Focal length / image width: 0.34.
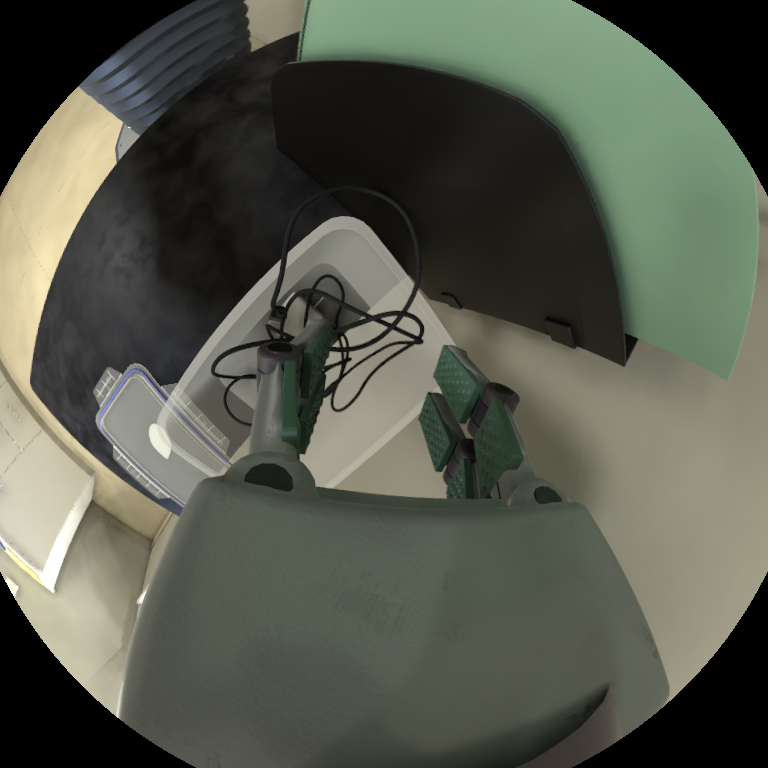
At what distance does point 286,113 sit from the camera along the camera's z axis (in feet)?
0.363

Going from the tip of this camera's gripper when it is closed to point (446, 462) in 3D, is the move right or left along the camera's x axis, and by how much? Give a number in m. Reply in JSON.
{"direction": "right", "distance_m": 0.031}

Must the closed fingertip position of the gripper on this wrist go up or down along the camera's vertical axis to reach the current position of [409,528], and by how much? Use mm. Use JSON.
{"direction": "down", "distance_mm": 18}

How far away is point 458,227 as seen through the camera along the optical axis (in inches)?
5.41

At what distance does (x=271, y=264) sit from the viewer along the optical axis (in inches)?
9.57

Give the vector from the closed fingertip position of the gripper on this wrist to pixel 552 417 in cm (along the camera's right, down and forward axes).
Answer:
(14.3, 2.6, 5.4)

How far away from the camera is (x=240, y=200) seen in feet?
0.654

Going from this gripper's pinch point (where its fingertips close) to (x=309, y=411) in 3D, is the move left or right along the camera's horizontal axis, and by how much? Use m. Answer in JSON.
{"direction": "left", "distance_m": 0.031}

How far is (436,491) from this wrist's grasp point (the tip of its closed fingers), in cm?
13.8

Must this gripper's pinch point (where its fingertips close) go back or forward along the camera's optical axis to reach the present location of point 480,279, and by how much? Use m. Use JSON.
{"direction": "forward", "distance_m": 0.045}

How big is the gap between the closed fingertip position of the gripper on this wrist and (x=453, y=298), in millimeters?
160

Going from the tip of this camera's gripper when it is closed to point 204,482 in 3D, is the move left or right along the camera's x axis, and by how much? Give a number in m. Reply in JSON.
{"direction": "left", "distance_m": 0.026}

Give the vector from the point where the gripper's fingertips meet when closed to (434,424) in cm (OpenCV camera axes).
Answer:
(2.7, 1.9, 0.0)

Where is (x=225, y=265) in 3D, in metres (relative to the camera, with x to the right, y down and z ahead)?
(-0.174, -0.130, 0.225)

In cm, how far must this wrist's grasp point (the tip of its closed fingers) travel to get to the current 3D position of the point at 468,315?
28.3

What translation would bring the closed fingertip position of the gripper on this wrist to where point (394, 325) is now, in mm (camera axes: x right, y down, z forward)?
(9, -44, 51)

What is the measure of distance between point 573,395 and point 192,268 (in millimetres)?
403

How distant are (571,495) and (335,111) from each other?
296mm

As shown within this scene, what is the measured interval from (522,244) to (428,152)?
6.8 centimetres

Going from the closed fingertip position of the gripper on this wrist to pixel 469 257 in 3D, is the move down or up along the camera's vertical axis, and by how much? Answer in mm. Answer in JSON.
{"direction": "up", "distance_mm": 91}
